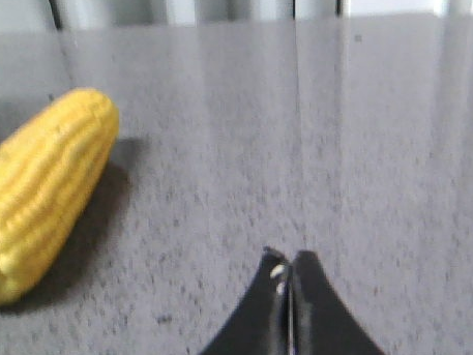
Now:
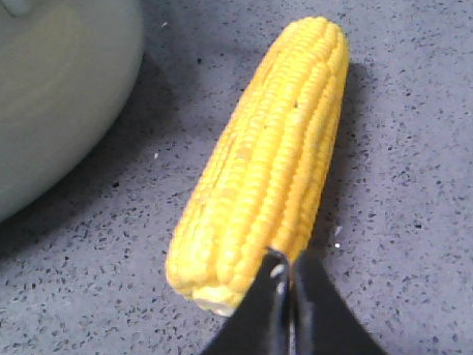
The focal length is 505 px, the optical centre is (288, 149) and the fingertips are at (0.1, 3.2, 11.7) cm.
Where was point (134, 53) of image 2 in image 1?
out of view
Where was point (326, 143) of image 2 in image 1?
[87, 162]
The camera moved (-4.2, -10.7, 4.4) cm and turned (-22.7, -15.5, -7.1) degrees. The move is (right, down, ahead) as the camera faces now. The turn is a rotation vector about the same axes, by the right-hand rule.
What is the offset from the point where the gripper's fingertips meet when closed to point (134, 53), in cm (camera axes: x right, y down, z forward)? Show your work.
Match in image 1: out of view, so can't triangulate
Depth by eye ≈ 26.0 cm
Right of the camera = (x - centre x) * depth / focal length = (134 - 288) * 26.0 / 505 = -7.9 cm
Down from the camera = (y - centre y) * depth / focal length = (53 - 149) * 26.0 / 505 = -4.9 cm
From the fingertips = (right, down, depth) - fingertips = (-7.9, -4.9, 26.0) - (0.1, 3.2, 11.7) = (-8.0, -8.1, 14.3) cm
If I closed now, would that point be between the fingertips? no
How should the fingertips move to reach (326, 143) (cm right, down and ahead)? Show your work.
Match in image 1: (87, 162)
Lens distortion: small
With the camera's turn undone = (87, 162) rotated by (22.7, 15.5, 7.1) degrees = (238, -59)
Parallax in y = -59 - 143 = -202 px
Pixels from centre = -59 - 149 = -208 px
Depth = (focal length * move down - pixels from centre * move ahead) / parallax = (505 * (-10.7) - (-208) * 4.4) / (-202) = (-5403.5 - (-915.2)) / (-202) = -4488.3 / (-202) = 22.2 cm
Right of the camera = (x - centre x) * depth / focal length = (326 - 288) * 22.2 / 505 = 1.7 cm
Down from the camera = (y - centre y) * depth / focal length = (143 - 149) * 22.2 / 505 = -0.3 cm
From the fingertips = (right, down, depth) - fingertips = (1.7, -0.3, 22.2) - (0.1, 3.2, 11.7) = (1.6, -3.5, 10.5) cm
If I closed now, would that point be between the fingertips? no
